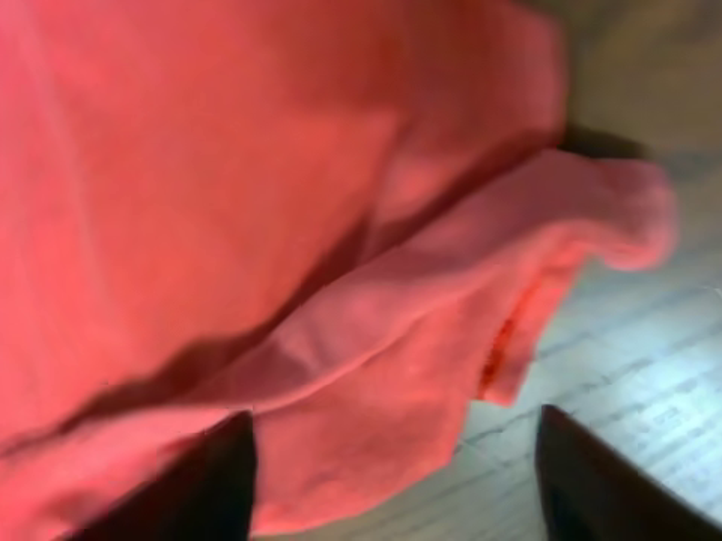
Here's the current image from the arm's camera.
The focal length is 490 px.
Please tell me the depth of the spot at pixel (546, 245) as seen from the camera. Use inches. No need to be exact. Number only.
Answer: 6
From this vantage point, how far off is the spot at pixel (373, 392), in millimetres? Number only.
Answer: 200
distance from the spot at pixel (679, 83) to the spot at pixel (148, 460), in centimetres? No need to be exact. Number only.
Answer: 30
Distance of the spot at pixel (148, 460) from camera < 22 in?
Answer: Yep.
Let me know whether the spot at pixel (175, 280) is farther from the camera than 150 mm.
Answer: Yep.
